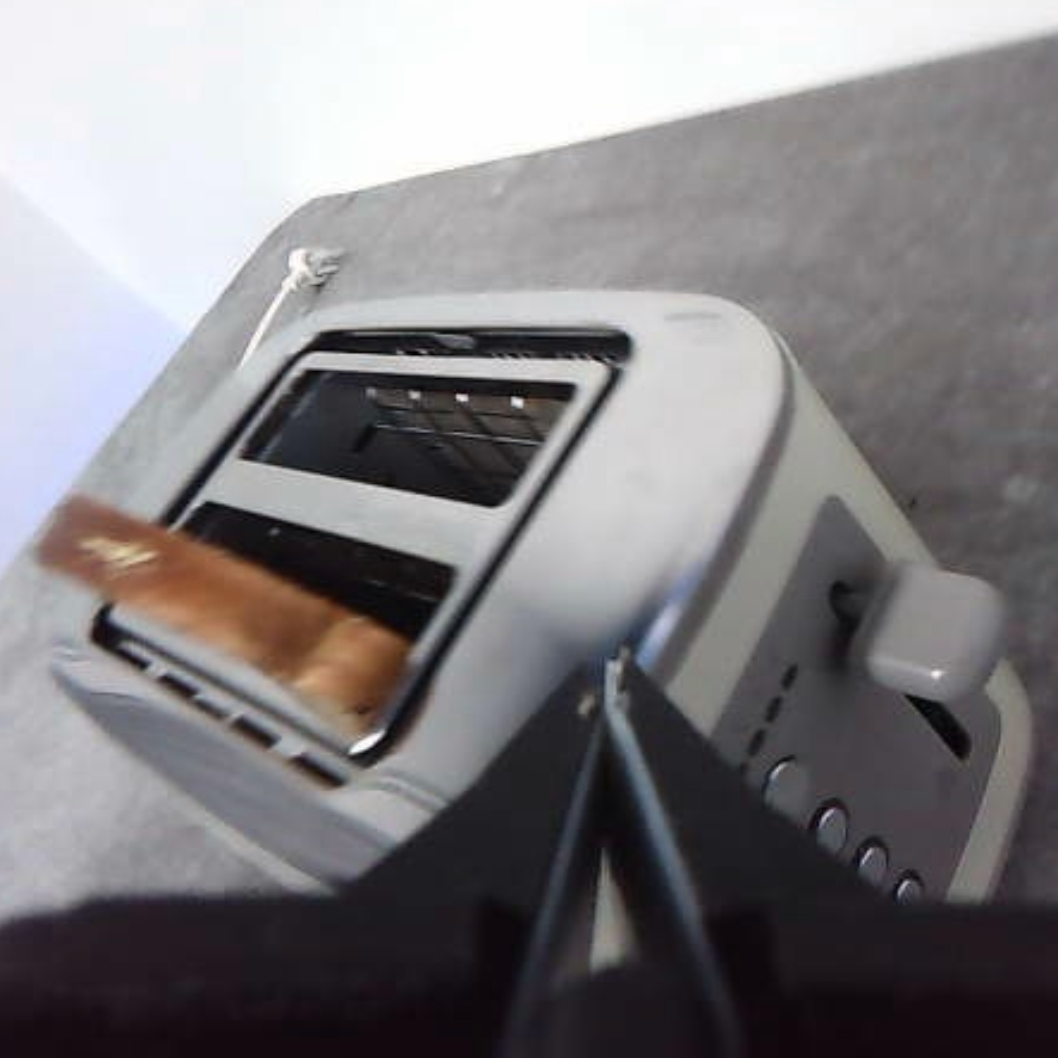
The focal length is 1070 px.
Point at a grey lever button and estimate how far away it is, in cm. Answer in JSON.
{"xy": [927, 624], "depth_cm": 21.6}
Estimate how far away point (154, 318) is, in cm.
138.2
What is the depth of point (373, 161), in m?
0.910
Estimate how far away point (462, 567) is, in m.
0.233
